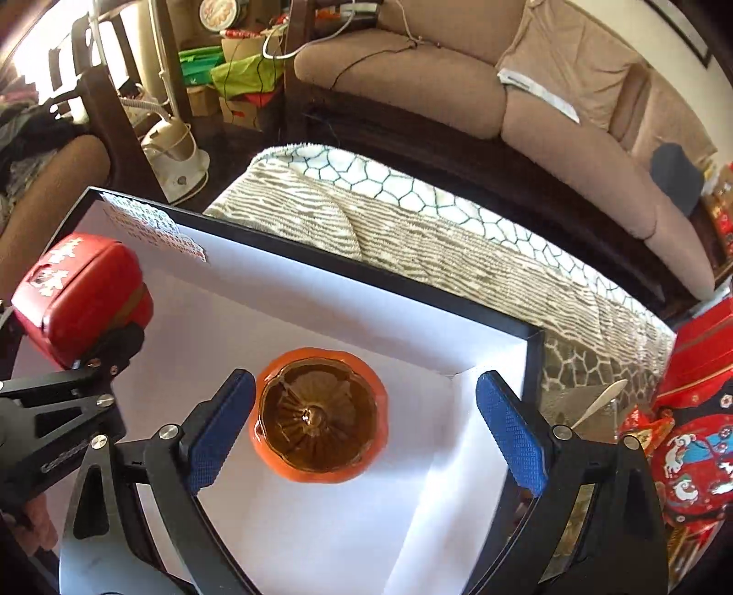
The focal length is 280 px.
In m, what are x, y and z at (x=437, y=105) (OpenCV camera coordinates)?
(0.187, -0.490, 0.586)

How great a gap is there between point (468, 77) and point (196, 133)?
106.3cm

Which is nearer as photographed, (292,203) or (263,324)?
(263,324)

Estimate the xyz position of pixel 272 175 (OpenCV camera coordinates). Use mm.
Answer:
(-98, -133, 278)

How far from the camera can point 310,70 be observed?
1.940ft

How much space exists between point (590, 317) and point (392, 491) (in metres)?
0.316

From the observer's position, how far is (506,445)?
0.082 m

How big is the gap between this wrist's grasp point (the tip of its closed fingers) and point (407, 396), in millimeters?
99

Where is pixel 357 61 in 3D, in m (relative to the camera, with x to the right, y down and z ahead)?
(-0.017, -0.619, 0.554)

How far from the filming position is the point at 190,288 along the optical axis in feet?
0.710

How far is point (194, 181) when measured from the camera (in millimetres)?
761

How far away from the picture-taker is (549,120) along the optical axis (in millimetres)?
543

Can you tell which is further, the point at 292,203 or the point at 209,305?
the point at 292,203

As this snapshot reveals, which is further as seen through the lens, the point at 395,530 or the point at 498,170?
the point at 498,170

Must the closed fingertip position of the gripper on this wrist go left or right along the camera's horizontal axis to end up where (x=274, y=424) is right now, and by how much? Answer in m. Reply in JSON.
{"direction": "left", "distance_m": 0.047}

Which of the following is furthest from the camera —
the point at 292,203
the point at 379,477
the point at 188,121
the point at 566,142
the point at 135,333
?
the point at 188,121

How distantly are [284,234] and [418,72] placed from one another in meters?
0.638

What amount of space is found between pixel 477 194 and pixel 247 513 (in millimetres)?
898

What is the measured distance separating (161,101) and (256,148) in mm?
439

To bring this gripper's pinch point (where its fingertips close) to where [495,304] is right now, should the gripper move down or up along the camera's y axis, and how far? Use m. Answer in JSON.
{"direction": "up", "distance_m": 0.031}

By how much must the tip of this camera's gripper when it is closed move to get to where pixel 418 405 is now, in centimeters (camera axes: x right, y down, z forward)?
(4.2, 4.7, 8.3)

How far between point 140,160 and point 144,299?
0.617 m

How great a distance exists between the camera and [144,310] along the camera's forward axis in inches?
4.72

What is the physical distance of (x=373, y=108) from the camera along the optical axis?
66.8 cm

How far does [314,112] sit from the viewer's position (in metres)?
0.752

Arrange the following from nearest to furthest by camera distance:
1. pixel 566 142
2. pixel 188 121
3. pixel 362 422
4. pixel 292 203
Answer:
pixel 362 422 → pixel 292 203 → pixel 566 142 → pixel 188 121

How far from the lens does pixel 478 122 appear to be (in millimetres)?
587
